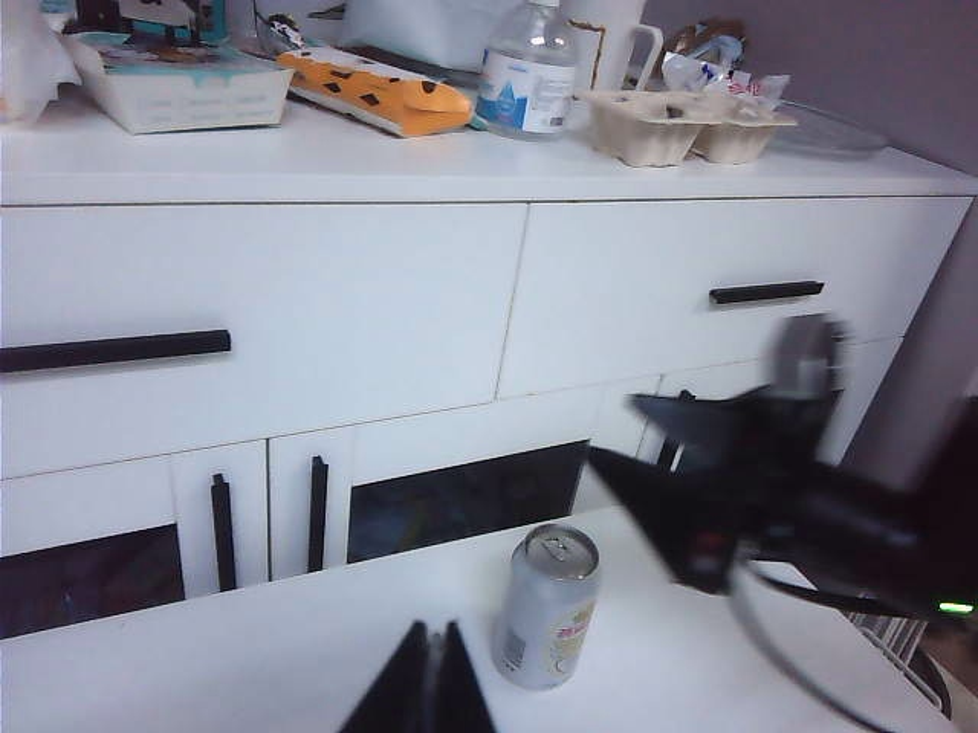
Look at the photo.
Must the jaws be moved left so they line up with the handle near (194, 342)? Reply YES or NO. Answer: YES.
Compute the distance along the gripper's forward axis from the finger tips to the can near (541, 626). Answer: 0.269 metres.
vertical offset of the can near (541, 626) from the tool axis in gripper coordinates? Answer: 0.310 metres down.
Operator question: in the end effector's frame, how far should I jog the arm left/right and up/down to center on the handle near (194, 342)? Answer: 0.201 metres left, then 0.133 metres down.
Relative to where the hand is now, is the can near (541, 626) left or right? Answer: Right.
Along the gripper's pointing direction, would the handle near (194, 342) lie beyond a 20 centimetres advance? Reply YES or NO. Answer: YES.
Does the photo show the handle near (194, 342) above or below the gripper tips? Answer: Above.
